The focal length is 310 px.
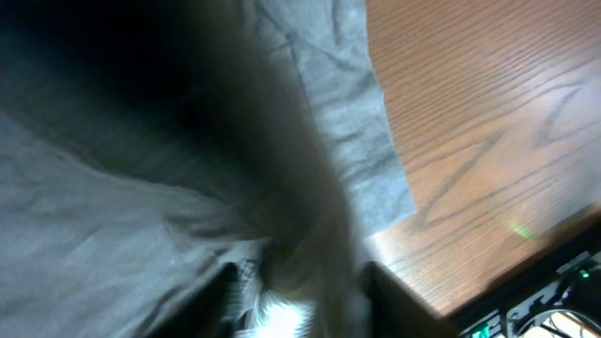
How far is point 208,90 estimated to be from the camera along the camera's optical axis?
0.174 meters

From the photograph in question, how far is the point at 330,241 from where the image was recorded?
0.243 meters

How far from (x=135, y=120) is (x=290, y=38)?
0.098m

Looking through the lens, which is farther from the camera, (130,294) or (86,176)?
(130,294)

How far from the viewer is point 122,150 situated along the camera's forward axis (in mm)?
173

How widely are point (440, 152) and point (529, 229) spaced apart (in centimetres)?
18.4

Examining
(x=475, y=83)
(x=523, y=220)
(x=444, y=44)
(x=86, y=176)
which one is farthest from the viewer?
(x=523, y=220)

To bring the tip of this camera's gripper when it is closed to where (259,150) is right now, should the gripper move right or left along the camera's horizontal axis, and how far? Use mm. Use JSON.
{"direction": "left", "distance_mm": 26}

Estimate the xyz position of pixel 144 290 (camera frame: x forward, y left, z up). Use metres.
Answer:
(0.210, 0.110, -0.084)

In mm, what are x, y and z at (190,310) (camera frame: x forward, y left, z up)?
(65, 24, -30)

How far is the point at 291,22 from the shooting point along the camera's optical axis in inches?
6.51

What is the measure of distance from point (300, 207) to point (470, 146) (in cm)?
15.1

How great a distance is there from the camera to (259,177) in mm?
204

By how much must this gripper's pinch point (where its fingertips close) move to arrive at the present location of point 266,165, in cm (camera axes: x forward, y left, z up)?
(10.6, 2.3, 3.6)

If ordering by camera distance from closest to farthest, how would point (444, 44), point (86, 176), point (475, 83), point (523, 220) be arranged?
point (86, 176) → point (444, 44) → point (475, 83) → point (523, 220)

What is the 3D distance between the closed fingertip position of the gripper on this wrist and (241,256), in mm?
141

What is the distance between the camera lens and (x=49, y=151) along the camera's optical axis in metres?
0.159

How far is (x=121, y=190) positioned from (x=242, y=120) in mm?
84

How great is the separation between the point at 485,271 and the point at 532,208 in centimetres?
8.5

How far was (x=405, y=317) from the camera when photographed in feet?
0.205

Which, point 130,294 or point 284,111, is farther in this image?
point 130,294

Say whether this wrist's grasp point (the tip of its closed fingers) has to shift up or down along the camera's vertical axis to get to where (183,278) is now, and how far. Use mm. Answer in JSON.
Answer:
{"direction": "down", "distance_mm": 44}

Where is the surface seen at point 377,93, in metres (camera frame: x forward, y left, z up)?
(0.202, -0.050, 0.051)

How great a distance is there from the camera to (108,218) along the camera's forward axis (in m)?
0.185

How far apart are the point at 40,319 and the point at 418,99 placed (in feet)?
0.947

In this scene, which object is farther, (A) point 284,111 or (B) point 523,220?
(B) point 523,220

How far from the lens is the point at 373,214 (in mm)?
247
